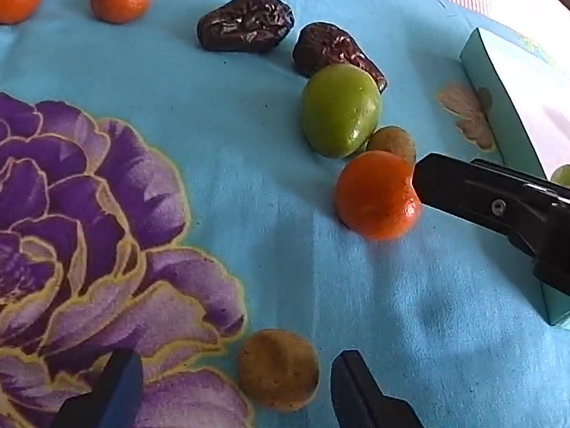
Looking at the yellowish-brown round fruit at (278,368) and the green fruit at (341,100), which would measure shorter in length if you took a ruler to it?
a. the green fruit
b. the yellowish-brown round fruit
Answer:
b.
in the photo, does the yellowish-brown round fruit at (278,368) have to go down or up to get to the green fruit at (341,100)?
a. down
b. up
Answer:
b.
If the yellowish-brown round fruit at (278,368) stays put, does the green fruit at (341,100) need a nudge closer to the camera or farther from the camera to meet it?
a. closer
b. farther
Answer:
a.
